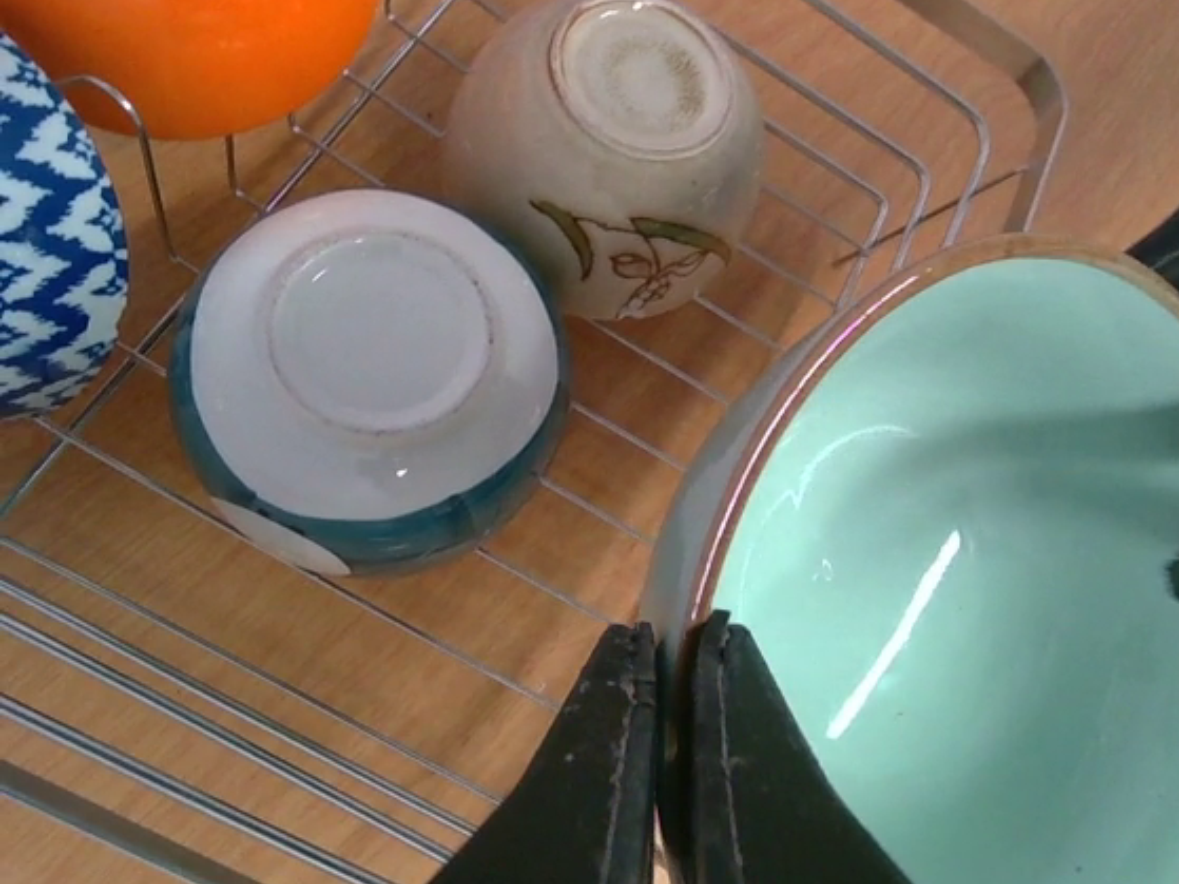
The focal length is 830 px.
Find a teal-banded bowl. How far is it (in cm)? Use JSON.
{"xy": [368, 376], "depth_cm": 20.5}
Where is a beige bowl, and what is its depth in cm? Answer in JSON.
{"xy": [610, 152], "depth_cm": 24.6}
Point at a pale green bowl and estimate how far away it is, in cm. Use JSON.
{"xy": [992, 577], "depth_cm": 15.5}
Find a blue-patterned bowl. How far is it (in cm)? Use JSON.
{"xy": [51, 239], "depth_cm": 19.3}
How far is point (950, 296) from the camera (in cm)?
11.6
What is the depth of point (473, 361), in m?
0.214
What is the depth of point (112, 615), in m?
0.248
